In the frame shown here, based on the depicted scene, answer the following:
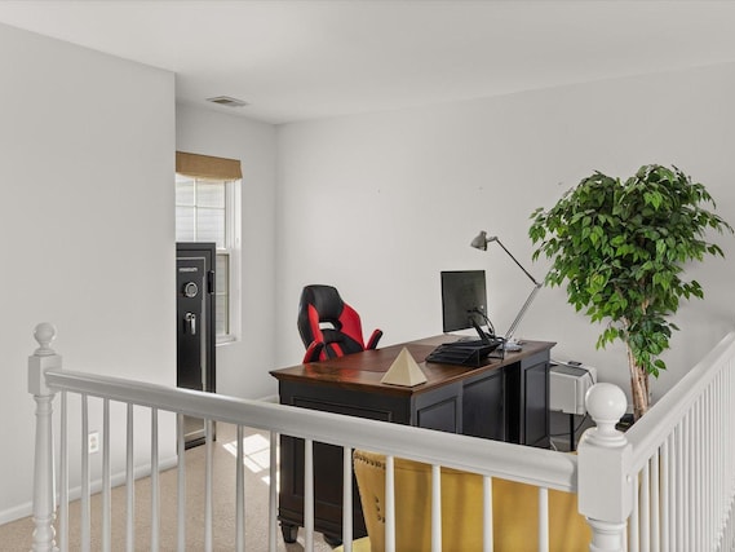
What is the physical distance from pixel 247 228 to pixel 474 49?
2.63 m

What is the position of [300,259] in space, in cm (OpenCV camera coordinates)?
(-58, -14, 588)

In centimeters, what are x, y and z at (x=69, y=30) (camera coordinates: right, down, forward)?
(-152, -125, 348)

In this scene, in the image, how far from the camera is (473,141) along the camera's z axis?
496 cm

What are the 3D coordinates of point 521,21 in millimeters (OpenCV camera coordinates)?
(749, -1241, 3361)

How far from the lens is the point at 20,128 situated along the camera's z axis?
348 cm

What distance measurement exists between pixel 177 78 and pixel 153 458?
3.27 metres

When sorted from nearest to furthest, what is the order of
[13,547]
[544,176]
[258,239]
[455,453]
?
[455,453], [13,547], [544,176], [258,239]

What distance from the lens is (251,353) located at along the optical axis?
19.0 ft

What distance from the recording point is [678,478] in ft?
5.74

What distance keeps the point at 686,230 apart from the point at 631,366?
32.8 inches

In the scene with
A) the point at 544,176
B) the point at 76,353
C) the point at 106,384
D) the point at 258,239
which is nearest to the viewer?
the point at 106,384

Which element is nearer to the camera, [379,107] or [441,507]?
[441,507]

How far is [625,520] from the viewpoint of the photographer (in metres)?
1.14

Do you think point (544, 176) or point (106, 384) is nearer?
point (106, 384)

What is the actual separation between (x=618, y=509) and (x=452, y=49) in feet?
10.3

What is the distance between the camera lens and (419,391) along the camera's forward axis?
2784 millimetres

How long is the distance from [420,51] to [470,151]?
4.19ft

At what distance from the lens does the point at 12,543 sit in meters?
3.22

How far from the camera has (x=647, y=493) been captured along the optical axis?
1.39 metres

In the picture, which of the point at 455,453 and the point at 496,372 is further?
the point at 496,372

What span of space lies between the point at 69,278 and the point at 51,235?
252 mm

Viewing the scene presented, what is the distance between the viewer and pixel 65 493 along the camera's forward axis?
6.25 feet
